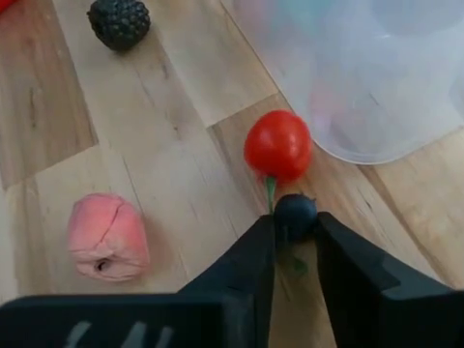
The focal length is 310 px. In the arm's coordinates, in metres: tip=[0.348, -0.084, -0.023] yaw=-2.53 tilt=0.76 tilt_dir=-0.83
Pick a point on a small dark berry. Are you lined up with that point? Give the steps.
Small dark berry: at (294, 213)
Spot straight below the gripper: (298, 229)
Offset right in the image ≈ -0.001 m
Offset up in the image ≈ 0.003 m
Image right, in the arm's axes = (cos(yaw), sin(yaw)) = (cos(-2.53), sin(-2.53)) = (-0.819, -0.574)
Image up, in the arm's axes = (-sin(yaw), cos(yaw)) = (0.574, -0.819)
Move = offset right × image right + offset up × image up = -0.001 × (-0.819, -0.574) + 0.003 × (0.574, -0.819) = (0.003, -0.002) m
Target = tip + move = (0.348, -0.084) + (0.003, -0.002) = (0.351, -0.086) m
Length of the move = √(0.003² + (-0.002)²) = 0.004 m
Lined up (within 0.02 m)? 0.004 < 0.02, so yes
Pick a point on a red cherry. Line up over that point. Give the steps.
Red cherry: at (278, 145)
Spot straight below the gripper: (298, 229)
Offset right in the image ≈ -0.006 m
Offset up in the image ≈ 0.026 m
Image right, in the arm's axes = (cos(yaw), sin(yaw)) = (cos(-2.53), sin(-2.53)) = (-0.819, -0.574)
Image up, in the arm's axes = (-sin(yaw), cos(yaw)) = (0.574, -0.819)
Move = offset right × image right + offset up × image up = -0.006 × (-0.819, -0.574) + 0.026 × (0.574, -0.819) = (0.020, -0.018) m
Target = tip + move = (0.348, -0.084) + (0.020, -0.018) = (0.368, -0.102) m
Length of the move = √(0.020² + (-0.018)²) = 0.027 m
Lined up already (within 0.02 m)? 0.027 ≥ 0.02, so no
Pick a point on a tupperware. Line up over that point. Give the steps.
Tupperware: at (408, 87)
Spot straight below the gripper: (298, 229)
Offset right in the image ≈ 0.047 m
Offset up in the image ≈ 0.059 m
Image right, in the arm's axes = (cos(yaw), sin(yaw)) = (cos(-2.53), sin(-2.53)) = (-0.819, -0.574)
Image up, in the arm's axes = (-sin(yaw), cos(yaw)) = (0.574, -0.819)
Move = offset right × image right + offset up × image up = 0.047 × (-0.819, -0.574) + 0.059 × (0.574, -0.819) = (-0.005, -0.075) m
Target = tip + move = (0.348, -0.084) + (-0.005, -0.075) = (0.343, -0.159) m
Length of the move = √((-0.005)² + (-0.075)²) = 0.075 m
Lined up already (within 0.02 m)? 0.075 ≥ 0.02, so no
